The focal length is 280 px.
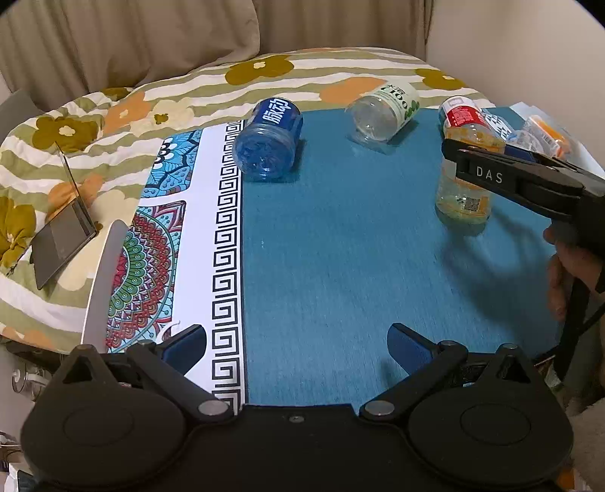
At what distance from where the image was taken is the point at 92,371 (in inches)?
2.74

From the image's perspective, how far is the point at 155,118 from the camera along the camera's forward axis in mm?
808

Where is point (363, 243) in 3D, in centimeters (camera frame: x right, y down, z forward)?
(5.9, -1.6, 24.6)

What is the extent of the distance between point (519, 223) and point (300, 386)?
286 mm

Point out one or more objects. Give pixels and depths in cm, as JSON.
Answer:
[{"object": "laptop", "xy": [64, 231], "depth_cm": 55.0}]

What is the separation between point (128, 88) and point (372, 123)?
4.692 ft

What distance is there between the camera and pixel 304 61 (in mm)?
884

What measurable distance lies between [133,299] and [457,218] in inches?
12.63

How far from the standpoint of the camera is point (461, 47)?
0.82 m

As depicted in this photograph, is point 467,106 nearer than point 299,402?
No

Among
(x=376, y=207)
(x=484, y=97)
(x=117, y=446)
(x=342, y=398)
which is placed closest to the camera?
(x=117, y=446)

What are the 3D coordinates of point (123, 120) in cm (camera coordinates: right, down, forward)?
(-67.1, -55.0, 84.1)

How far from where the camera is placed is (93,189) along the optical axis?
648 millimetres

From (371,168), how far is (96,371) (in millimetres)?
306

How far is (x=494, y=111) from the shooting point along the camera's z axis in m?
0.39

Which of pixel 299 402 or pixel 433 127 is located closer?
pixel 299 402

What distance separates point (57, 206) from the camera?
61.2 centimetres

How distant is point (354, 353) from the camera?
0.20 meters
